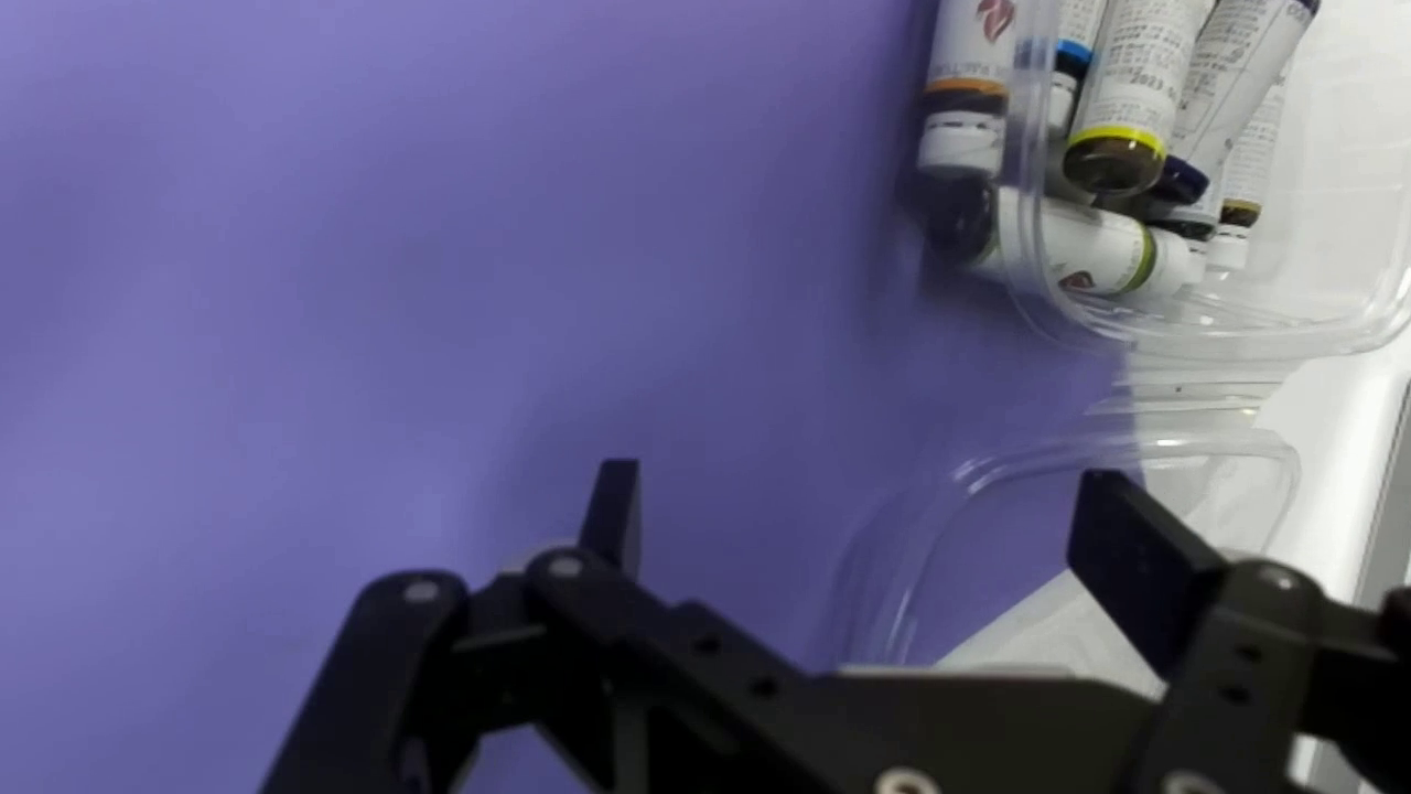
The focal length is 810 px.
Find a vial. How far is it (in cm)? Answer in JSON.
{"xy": [1124, 119], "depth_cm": 20.4}
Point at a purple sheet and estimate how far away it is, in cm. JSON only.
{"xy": [438, 249], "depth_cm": 17.6}
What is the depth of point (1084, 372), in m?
0.277
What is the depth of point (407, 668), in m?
0.093
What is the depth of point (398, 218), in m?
0.172
